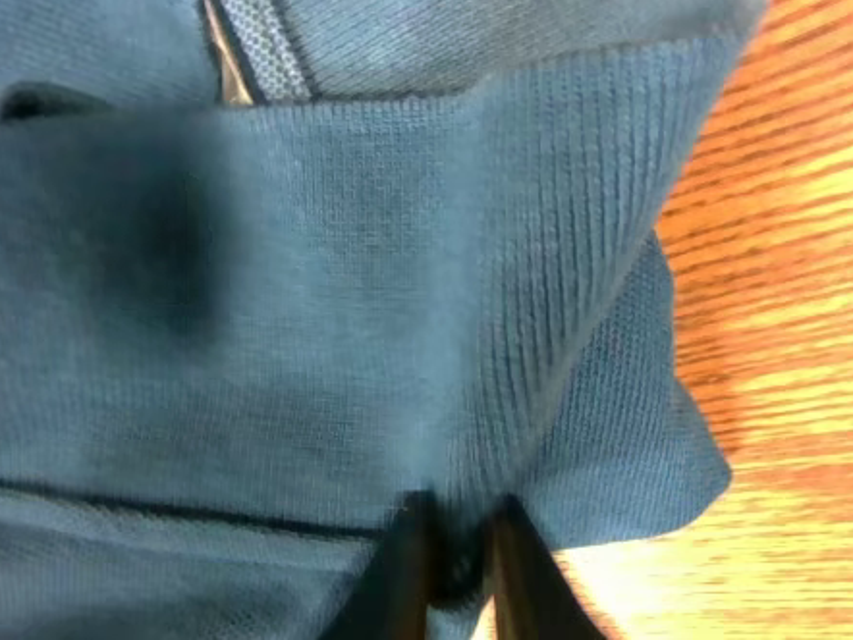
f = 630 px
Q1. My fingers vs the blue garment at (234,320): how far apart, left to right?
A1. 52 mm to the left.

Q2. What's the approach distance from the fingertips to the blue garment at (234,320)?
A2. Close to 49 mm.

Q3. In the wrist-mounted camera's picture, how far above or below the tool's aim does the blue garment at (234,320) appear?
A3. Offset is 9 mm up.

